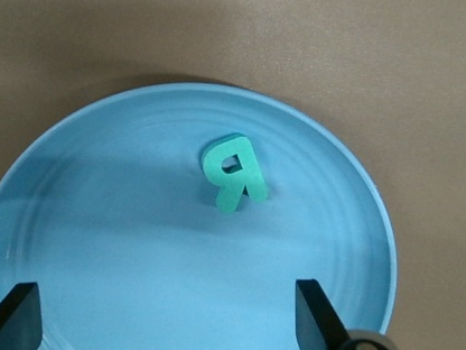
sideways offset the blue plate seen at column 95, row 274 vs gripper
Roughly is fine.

40 millimeters to the left

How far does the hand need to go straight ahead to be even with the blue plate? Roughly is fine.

53 millimeters

